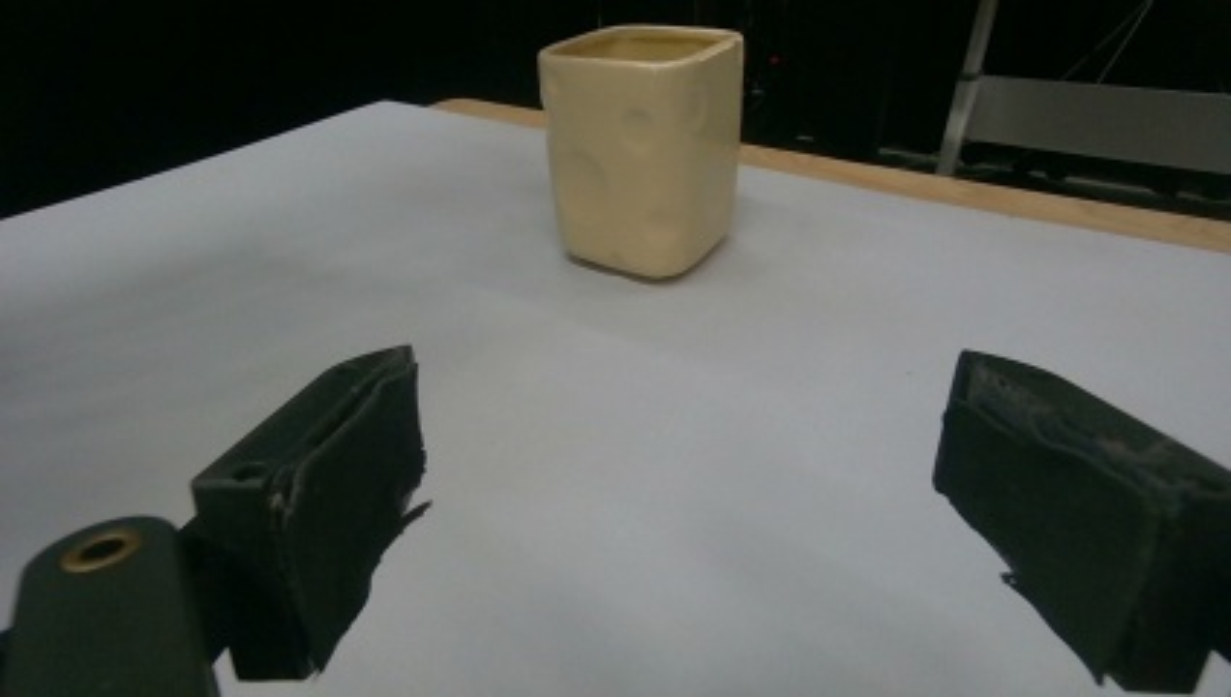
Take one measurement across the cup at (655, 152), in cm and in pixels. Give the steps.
Physical span ≈ 9.9 cm
Endpoints: (550, 152), (738, 152)
Span in pixels = 738 − 550 = 188 px
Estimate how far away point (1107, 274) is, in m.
0.319
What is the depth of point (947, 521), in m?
0.206
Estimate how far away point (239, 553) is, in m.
0.063
